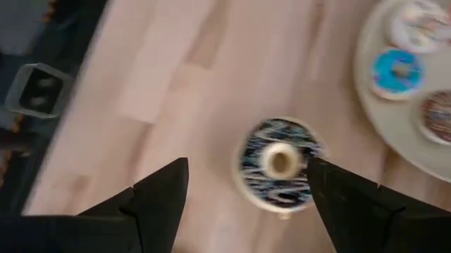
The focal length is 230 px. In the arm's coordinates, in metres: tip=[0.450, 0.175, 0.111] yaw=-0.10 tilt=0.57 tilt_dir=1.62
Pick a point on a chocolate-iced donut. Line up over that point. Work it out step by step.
Chocolate-iced donut: at (277, 165)
Going straight down, the gripper lands at: (250, 169)
Offset right in the picture ≈ 0.023 m
Offset up in the picture ≈ 0.003 m
Picture right, in the arm's axes = (cos(yaw), sin(yaw)) = (cos(-0.10), sin(-0.10)) = (0.995, -0.100)
Picture up, in the arm's axes = (-sin(yaw), cos(yaw)) = (0.100, 0.995)
Move = offset right · picture right + offset up · picture up = 0.023 · (0.995, -0.100) + 0.003 · (0.100, 0.995) = (0.023, 0.001) m
Goal = tip + move = (0.450, 0.175) + (0.023, 0.001) = (0.473, 0.176) m
Distance to move = √(0.023² + 0.001²) = 0.023 m
Lined up to begin with (within 0.02 m)? 0.023 ≥ 0.02, so no
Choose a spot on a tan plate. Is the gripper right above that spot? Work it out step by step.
Tan plate: at (416, 133)
Going straight down, the gripper lands at: (250, 169)
Offset right in the picture ≈ 0.155 m
Offset up in the picture ≈ 0.033 m
Picture right, in the arm's axes = (cos(yaw), sin(yaw)) = (cos(-0.10), sin(-0.10)) = (0.995, -0.100)
Picture up, in the arm's axes = (-sin(yaw), cos(yaw)) = (0.100, 0.995)
Move = offset right · picture right + offset up · picture up = 0.155 · (0.995, -0.100) + 0.033 · (0.100, 0.995) = (0.158, 0.017) m
Goal = tip + move = (0.450, 0.175) + (0.158, 0.017) = (0.608, 0.192) m
Distance to move = √(0.158² + 0.017²) = 0.159 m
Lined up (within 0.02 m)? 0.159 ≥ 0.02, so no
